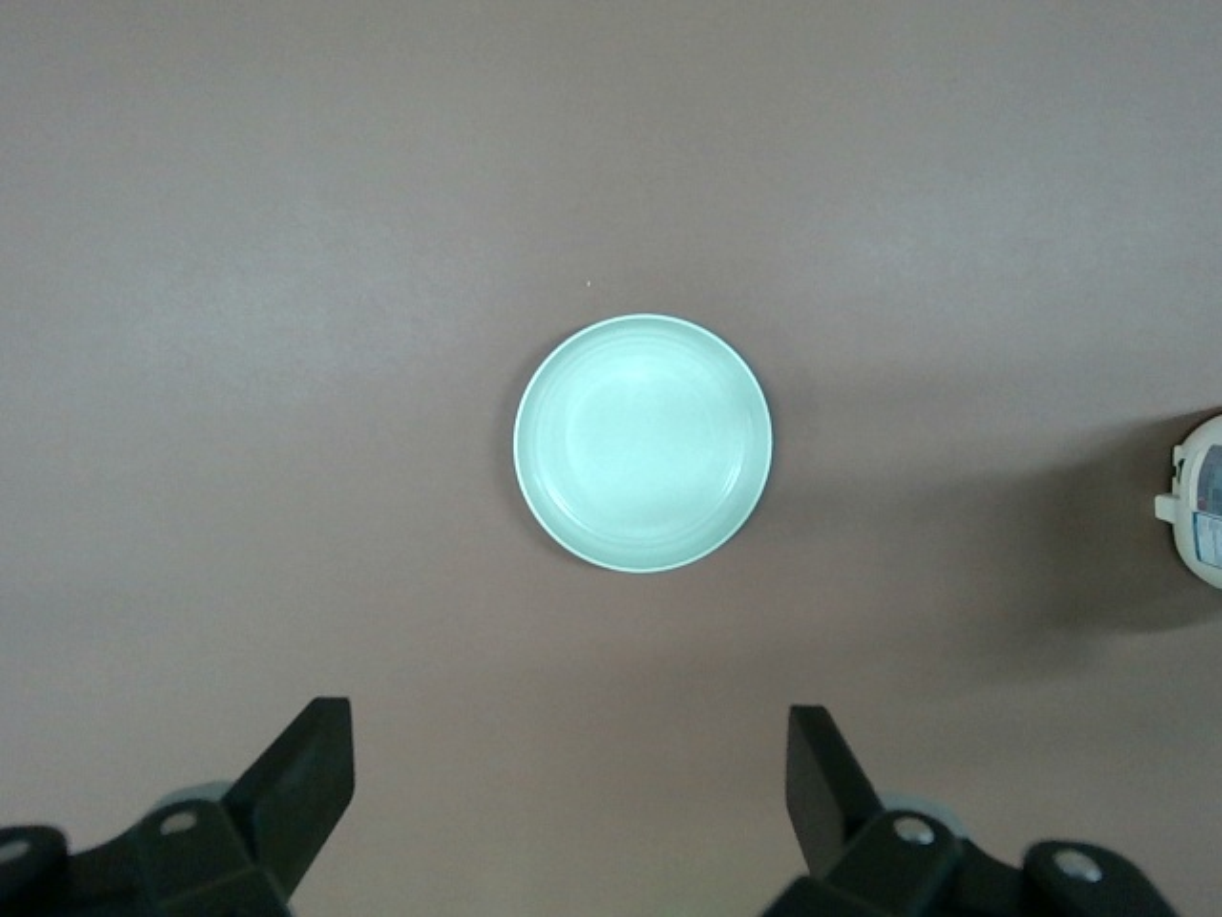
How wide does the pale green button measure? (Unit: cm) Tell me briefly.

18.3 cm wide.

